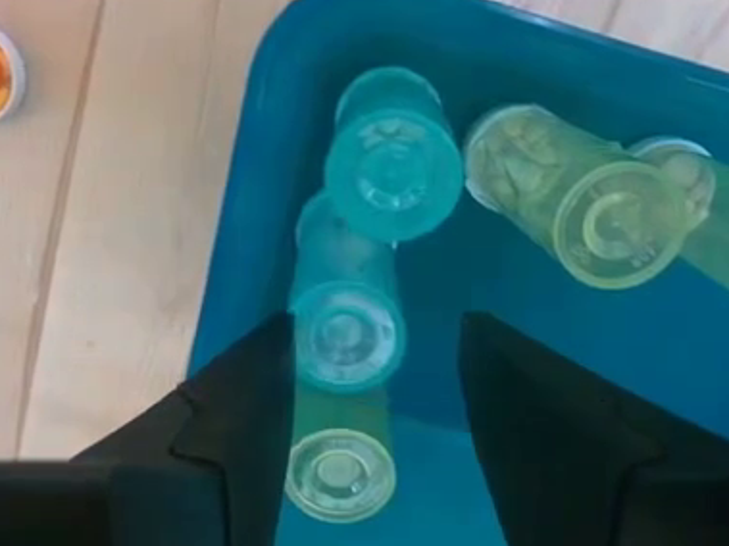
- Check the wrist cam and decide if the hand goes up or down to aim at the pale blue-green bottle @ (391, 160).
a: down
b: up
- b
